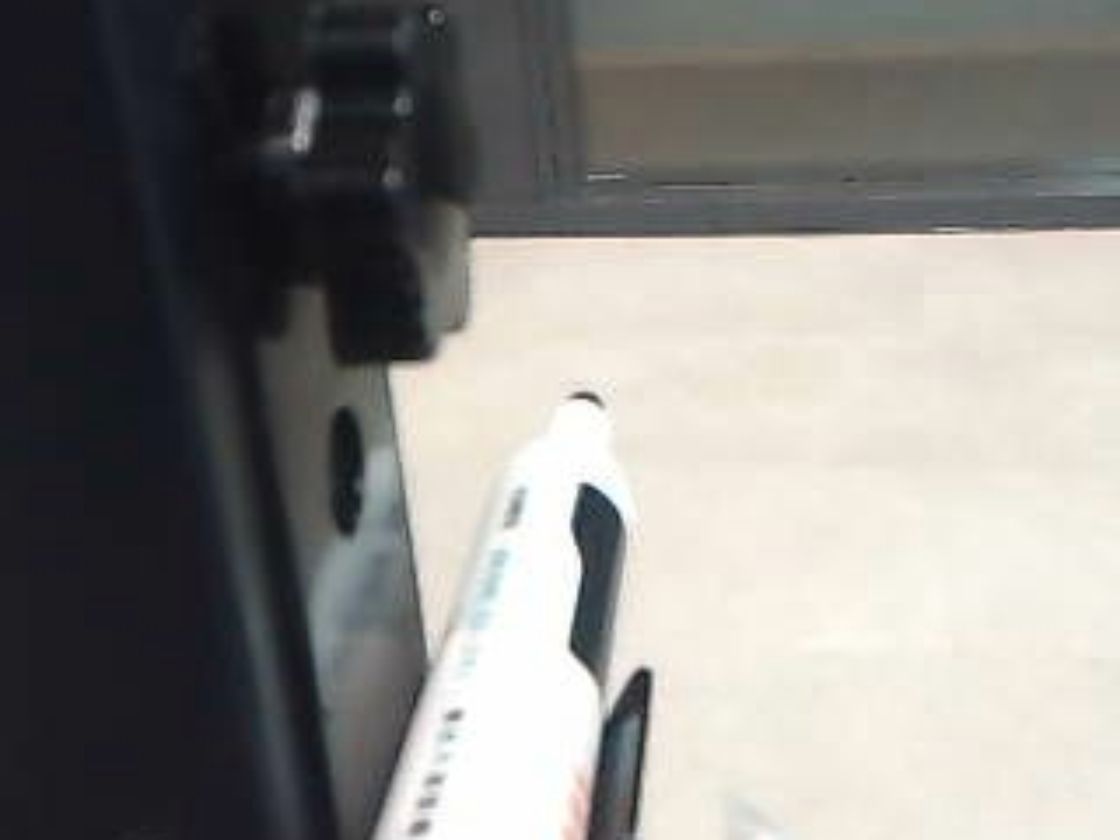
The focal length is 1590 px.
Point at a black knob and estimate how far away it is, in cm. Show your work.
Pixel: (365, 155)
Opposite edges: (367, 5), (367, 362)
Size in the image = 362 - 5 = 357 px
Actual size ≈ 2.1 cm
Depth = focal length × actual size / size in the image = 1590 × 2.1 / 357 = 9.4 cm
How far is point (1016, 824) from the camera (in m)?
1.196
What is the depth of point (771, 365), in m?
1.862
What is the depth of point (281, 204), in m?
0.090
